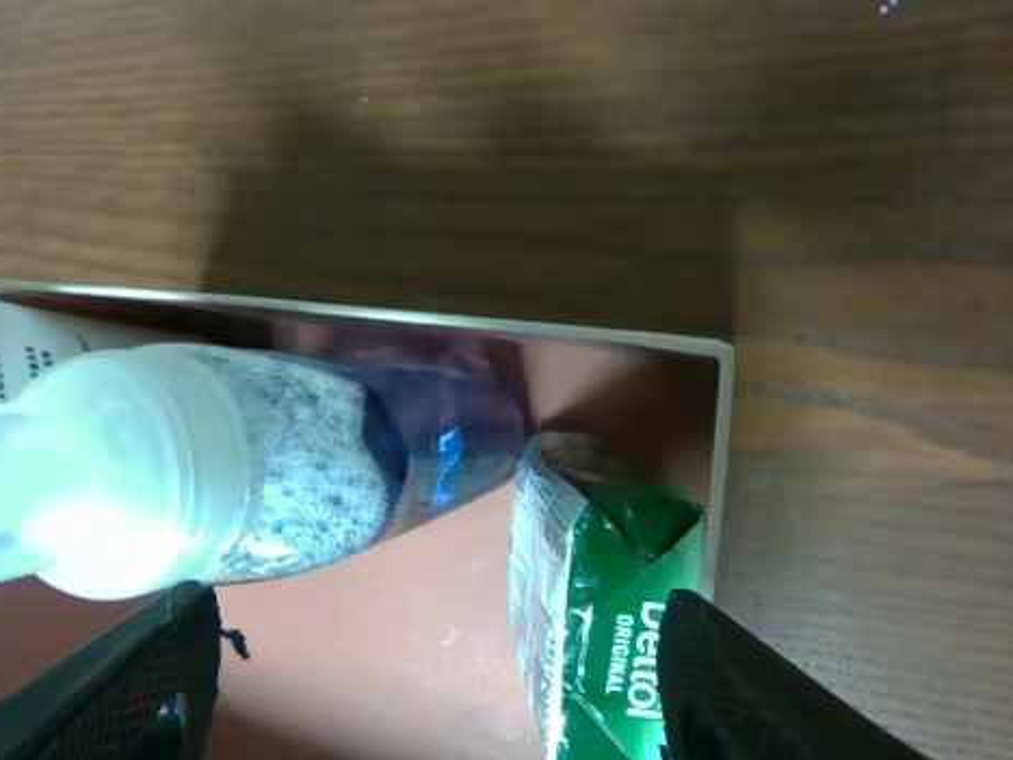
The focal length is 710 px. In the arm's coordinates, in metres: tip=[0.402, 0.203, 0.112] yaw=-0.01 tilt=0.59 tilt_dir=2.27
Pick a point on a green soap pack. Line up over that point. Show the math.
Green soap pack: pixel (607, 529)
Where the gripper would land: (531, 561)
Offset right in the image ≈ 0.018 m
Offset up in the image ≈ 0.011 m
Image right, in the arm's axes = (cos(yaw), sin(yaw)) = (cos(-0.01), sin(-0.01)) = (1.000, -0.010)
Image up, in the arm's axes = (-sin(yaw), cos(yaw)) = (0.010, 1.000)
Move = offset right · image right + offset up · image up = 0.018 · (1.000, -0.010) + 0.011 · (0.010, 1.000) = (0.018, 0.011) m
Goal = tip + move = (0.402, 0.203) + (0.018, 0.011) = (0.420, 0.214) m
Length of the move = √(0.018² + 0.011²) = 0.021 m
Lined up before the move (within 0.02 m)? 0.021 ≥ 0.02, so no
